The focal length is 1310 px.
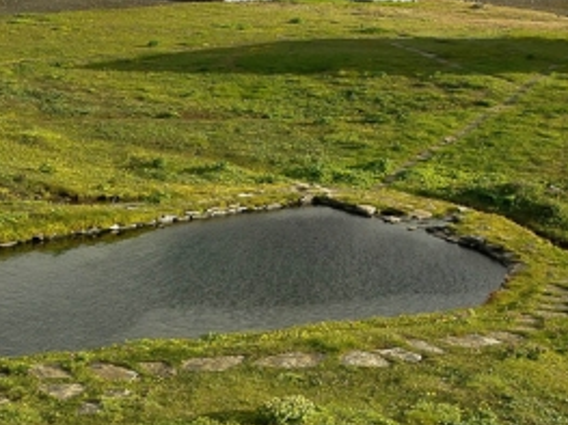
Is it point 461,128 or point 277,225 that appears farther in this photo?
point 461,128

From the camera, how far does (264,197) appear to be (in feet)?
111

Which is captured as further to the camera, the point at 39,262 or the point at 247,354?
the point at 39,262

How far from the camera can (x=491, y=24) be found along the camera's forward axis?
67.6m

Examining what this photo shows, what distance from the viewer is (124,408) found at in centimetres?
1821

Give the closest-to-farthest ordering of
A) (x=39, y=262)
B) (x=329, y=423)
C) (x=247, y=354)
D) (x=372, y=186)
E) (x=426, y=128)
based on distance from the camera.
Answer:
(x=329, y=423)
(x=247, y=354)
(x=39, y=262)
(x=372, y=186)
(x=426, y=128)

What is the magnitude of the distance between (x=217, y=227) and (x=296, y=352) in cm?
1053

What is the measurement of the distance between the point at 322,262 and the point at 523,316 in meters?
5.85

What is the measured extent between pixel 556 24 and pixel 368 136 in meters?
31.6

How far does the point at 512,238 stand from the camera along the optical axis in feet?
102

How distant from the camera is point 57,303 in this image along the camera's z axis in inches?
988

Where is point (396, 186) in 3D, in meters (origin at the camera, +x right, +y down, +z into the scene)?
(3.09, -0.72, 36.32)

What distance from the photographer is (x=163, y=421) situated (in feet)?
57.9

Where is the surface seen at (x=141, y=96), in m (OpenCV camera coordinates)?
(-5.11, -4.18, 46.75)

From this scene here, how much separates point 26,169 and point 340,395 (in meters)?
17.8

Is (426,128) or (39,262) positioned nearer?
(39,262)

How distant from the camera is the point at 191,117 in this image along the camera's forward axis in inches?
1736

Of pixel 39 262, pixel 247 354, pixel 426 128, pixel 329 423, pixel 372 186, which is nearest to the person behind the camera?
pixel 329 423

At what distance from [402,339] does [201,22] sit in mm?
43633

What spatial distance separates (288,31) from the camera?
61499mm

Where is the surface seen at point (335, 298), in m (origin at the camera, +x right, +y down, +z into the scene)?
(1.04, 1.74, 26.55)

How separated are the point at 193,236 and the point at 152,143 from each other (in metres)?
10.3

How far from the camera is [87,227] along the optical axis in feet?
99.4
